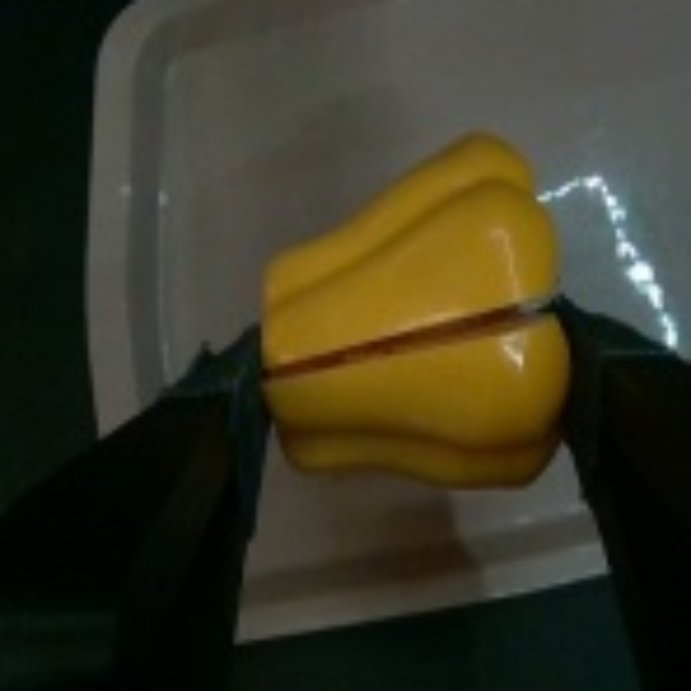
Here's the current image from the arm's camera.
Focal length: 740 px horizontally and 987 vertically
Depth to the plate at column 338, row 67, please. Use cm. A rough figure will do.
23 centimeters
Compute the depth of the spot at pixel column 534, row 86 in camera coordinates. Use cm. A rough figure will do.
23 centimeters
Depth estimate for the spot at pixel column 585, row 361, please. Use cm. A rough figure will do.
12 centimeters
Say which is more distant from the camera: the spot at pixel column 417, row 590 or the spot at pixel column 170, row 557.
the spot at pixel column 417, row 590
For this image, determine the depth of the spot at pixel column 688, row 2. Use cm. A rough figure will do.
23 centimeters
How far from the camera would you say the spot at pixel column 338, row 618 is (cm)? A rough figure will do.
20 centimeters
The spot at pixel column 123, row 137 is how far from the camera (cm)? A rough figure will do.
22 centimeters
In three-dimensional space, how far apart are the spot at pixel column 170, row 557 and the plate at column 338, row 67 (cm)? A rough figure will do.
17 centimeters
